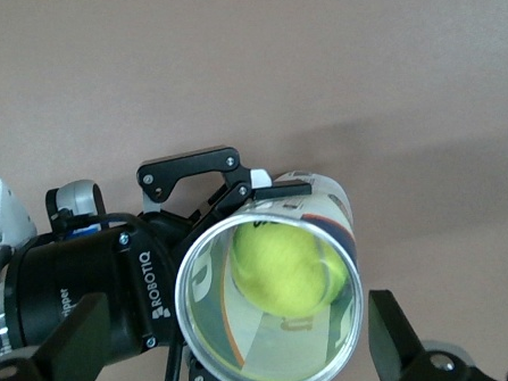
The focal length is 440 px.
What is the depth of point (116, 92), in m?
0.420
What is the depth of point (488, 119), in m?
0.365
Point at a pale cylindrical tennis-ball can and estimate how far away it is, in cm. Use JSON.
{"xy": [272, 354], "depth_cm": 22.8}
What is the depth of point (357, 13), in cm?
37.5
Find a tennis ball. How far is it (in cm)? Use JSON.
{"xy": [286, 271], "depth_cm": 23.5}
